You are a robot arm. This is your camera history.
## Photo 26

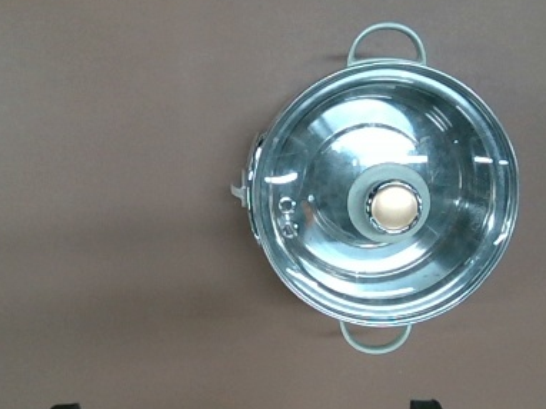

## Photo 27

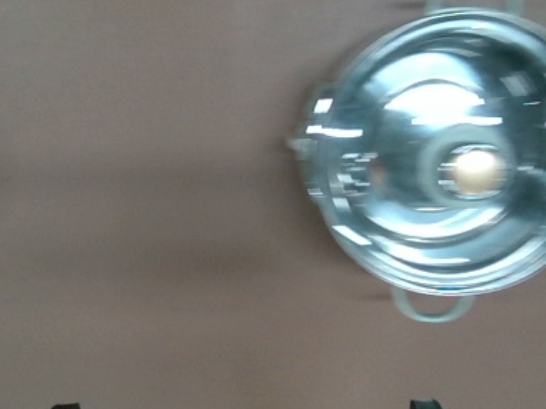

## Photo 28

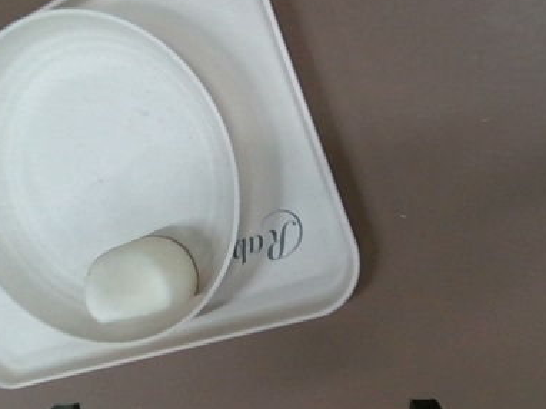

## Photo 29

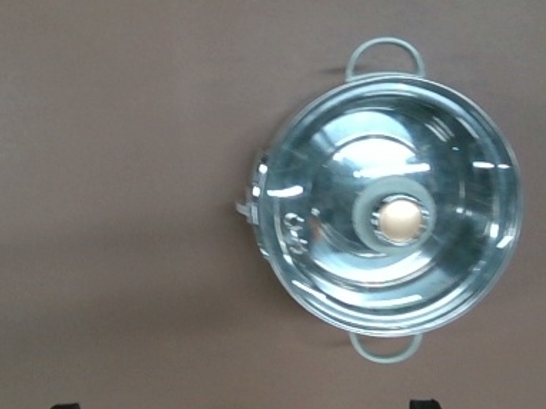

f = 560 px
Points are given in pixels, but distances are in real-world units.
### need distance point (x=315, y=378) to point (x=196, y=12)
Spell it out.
four hundred forty-four millimetres

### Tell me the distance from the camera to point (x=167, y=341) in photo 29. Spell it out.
six hundred sixty-two millimetres

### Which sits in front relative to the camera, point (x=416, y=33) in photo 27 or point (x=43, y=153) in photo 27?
point (x=416, y=33) in photo 27

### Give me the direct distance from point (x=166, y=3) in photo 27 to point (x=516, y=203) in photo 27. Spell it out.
four hundred seven millimetres

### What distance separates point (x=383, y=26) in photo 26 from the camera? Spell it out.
five hundred ninety-two millimetres

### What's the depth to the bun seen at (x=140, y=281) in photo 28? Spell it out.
three hundred twenty-five millimetres

